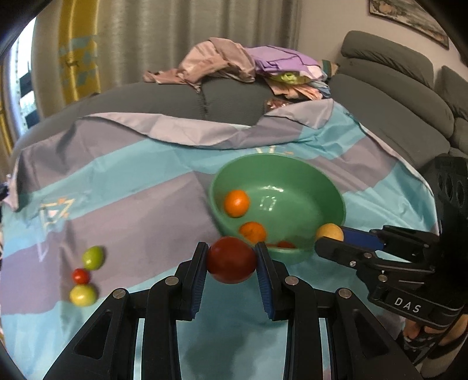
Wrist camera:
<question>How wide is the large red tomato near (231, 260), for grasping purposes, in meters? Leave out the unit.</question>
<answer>0.030</answer>
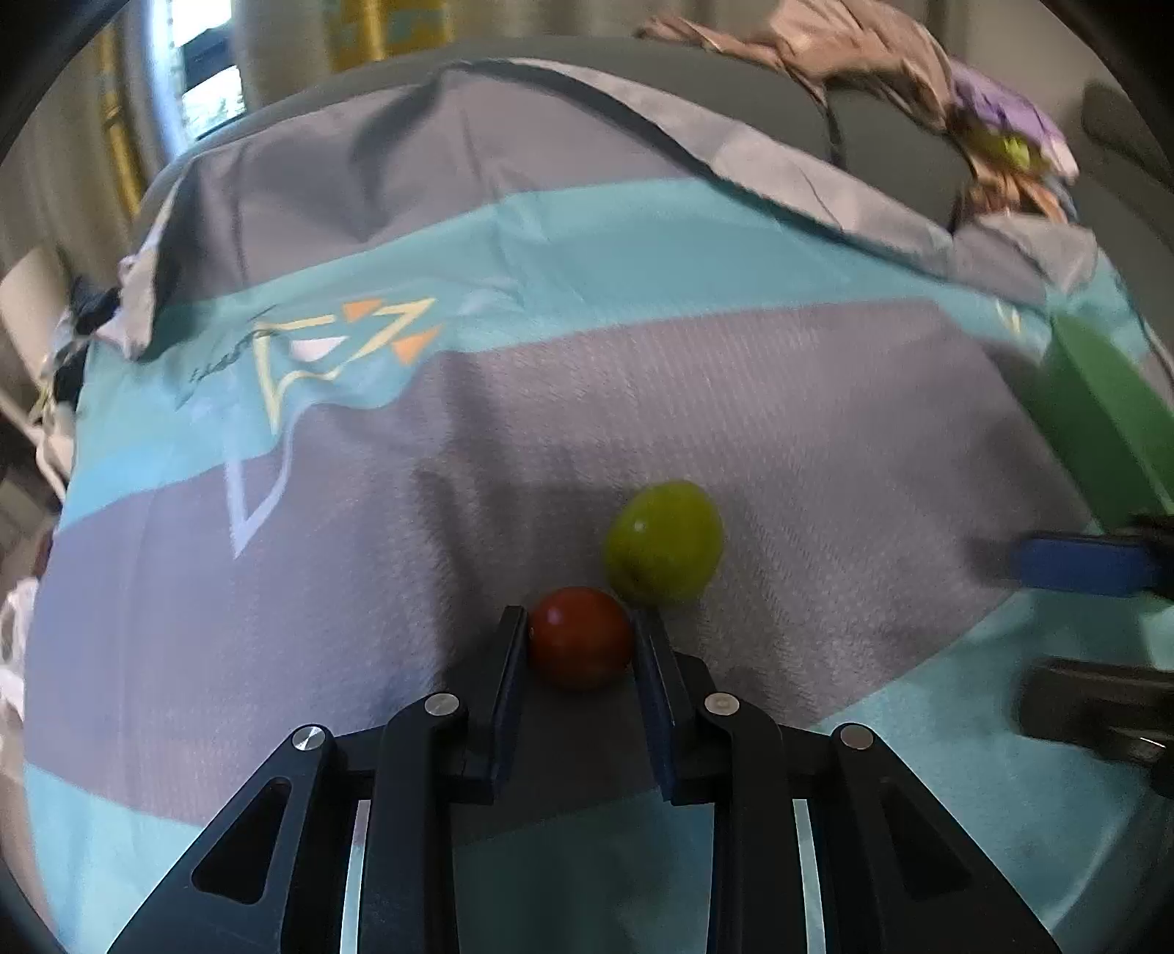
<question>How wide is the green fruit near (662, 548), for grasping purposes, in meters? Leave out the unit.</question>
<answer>0.034</answer>
